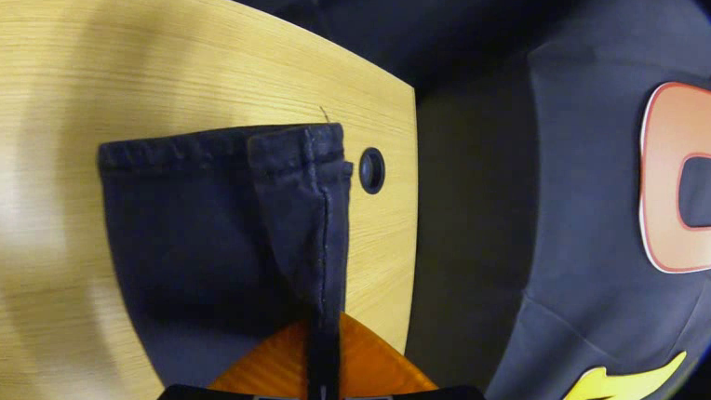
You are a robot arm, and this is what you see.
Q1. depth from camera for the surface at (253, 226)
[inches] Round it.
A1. About 6 in.

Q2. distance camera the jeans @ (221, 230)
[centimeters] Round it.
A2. About 14 cm.

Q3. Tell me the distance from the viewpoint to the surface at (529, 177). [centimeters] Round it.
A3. About 31 cm.

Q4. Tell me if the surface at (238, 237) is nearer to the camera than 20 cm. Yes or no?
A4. Yes.

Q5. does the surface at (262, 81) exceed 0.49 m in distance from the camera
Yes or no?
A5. No.

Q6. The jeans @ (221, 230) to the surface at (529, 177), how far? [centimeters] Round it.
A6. About 33 cm.

